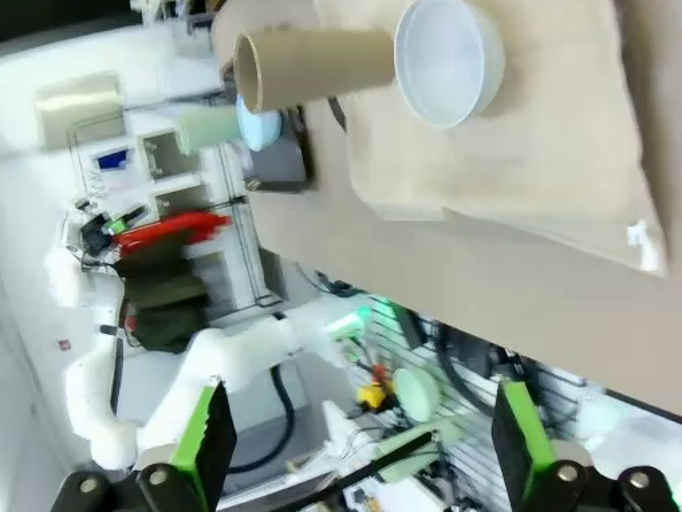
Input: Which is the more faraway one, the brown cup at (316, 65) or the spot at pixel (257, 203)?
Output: the spot at pixel (257, 203)
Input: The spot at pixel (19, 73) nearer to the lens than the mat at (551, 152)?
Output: no
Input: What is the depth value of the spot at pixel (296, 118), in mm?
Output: 769 millimetres
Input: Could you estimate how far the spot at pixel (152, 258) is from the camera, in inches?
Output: 156.2 inches
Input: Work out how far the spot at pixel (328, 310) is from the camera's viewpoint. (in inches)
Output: 44.6 inches
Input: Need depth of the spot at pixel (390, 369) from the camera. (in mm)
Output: 1093 millimetres
